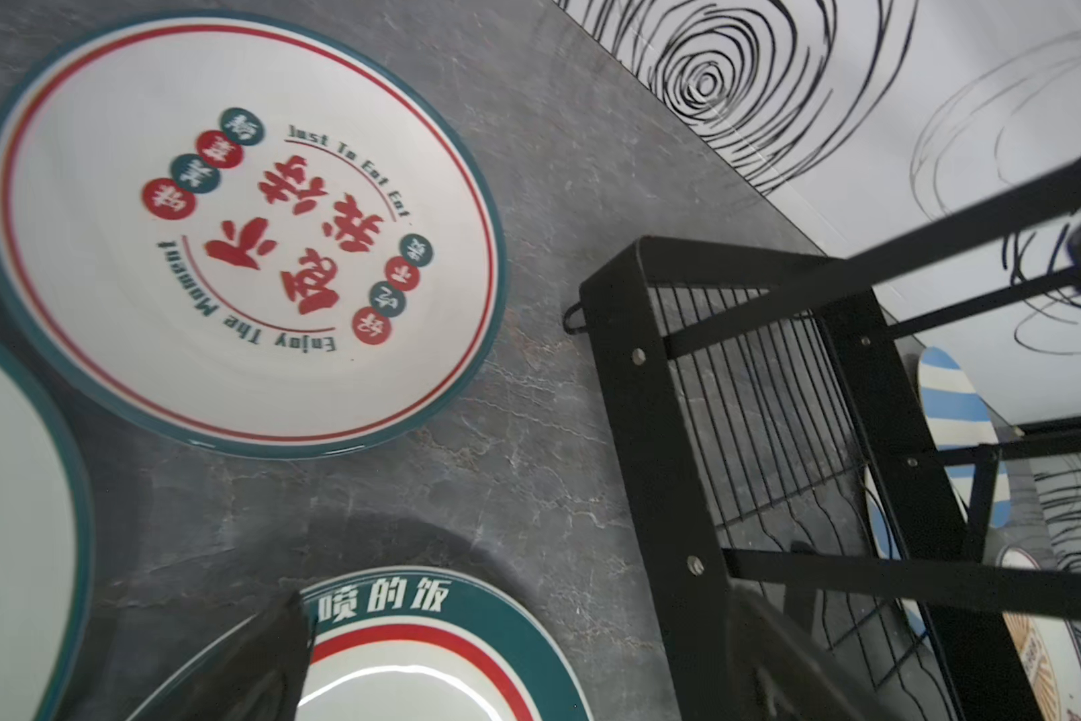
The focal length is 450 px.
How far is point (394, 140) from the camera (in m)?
0.251
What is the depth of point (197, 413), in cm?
16.9
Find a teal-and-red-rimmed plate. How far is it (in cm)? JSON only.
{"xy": [245, 234], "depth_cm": 20.5}
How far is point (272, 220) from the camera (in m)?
0.213
